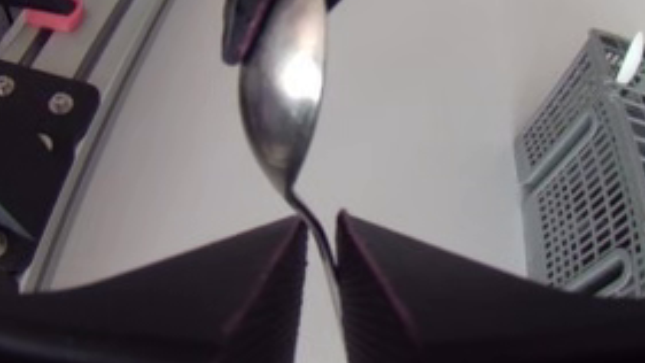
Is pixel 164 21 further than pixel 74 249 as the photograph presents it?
Yes

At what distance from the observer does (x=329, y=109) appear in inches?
14.49

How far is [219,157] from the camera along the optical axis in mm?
326

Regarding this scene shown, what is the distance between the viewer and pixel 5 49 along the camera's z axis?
28.6cm

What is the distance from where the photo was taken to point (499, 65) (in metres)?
0.443

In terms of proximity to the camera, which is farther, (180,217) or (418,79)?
(418,79)

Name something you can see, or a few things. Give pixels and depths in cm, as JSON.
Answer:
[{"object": "steel spoon", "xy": [281, 79], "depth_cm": 8.1}]

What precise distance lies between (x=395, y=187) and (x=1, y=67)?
0.261 metres

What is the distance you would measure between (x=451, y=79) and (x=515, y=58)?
3.50 inches

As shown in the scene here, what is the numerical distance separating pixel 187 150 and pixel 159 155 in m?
0.018

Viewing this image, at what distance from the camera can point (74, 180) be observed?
0.261 meters

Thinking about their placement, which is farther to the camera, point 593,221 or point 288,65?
point 593,221

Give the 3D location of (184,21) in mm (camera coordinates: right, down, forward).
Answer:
(-107, -120, 379)

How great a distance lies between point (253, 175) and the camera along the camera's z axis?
32.5cm

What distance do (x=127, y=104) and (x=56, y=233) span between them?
0.113 meters

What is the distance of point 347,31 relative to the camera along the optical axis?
41.7 centimetres

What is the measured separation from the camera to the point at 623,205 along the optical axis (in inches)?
9.38

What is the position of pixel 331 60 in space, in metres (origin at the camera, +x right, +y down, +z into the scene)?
(0.007, -0.093, 0.395)
